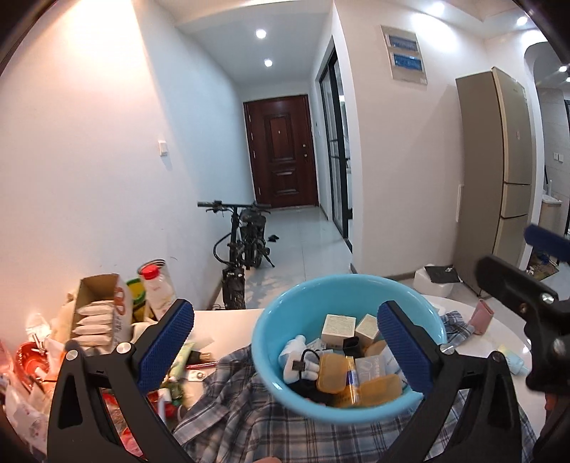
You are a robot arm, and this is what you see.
Depth to the spot at pixel (302, 213), please. Use meters. Roughly is fine.
3.9
I'd like the distance from the camera to the spot at pixel (98, 218). Use meters. Roughly is fine.
0.6
Can you tell if the spot at pixel (278, 256) is closer to the camera than the spot at pixel (398, 183)? (yes/no)
no
